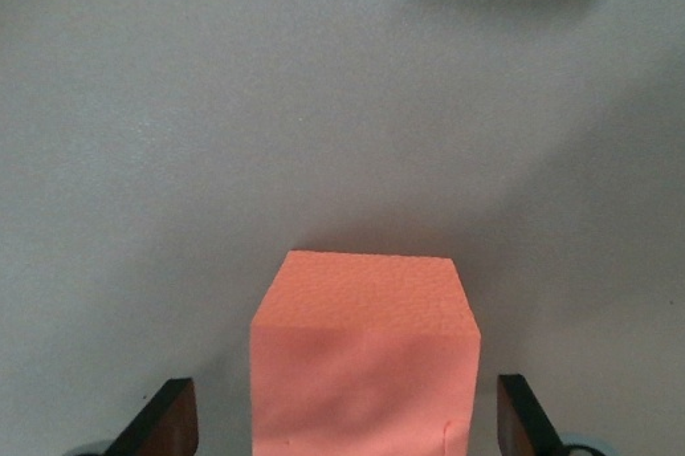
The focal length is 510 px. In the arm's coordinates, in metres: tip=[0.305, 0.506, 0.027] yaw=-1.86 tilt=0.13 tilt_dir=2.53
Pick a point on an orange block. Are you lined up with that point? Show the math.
Orange block: at (359, 386)
Where the gripper would land: (348, 383)
Gap right in the image ≈ 0.007 m
Gap up in the image ≈ 0.024 m
Image right, in the arm's axes = (cos(yaw), sin(yaw)) = (cos(-1.86), sin(-1.86)) = (-0.285, -0.958)
Image up, in the arm's axes = (-sin(yaw), cos(yaw)) = (0.958, -0.285)
Move = gap right × image right + gap up × image up = 0.007 × (-0.285, -0.958) + 0.024 × (0.958, -0.285) = (0.021, -0.014) m
Goal = tip + move = (0.305, 0.506) + (0.021, -0.014) = (0.326, 0.492) m
Distance to move = √(0.021² + (-0.014)²) = 0.025 m
Lined up (within 0.02 m)? 0.025 ≥ 0.02, so no
